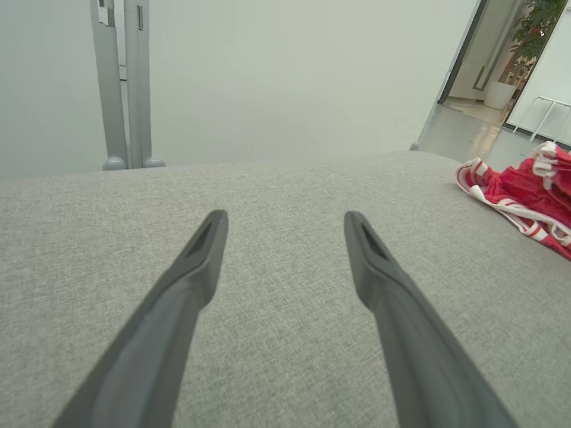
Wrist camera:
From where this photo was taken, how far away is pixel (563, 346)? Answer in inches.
Its depth is about 7.3 in.
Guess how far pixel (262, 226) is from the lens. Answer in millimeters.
Close to 221 mm.
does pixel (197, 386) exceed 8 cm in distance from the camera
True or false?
True.
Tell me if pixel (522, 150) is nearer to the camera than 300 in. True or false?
True.
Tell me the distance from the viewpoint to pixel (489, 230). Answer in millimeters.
It's 297 mm away.
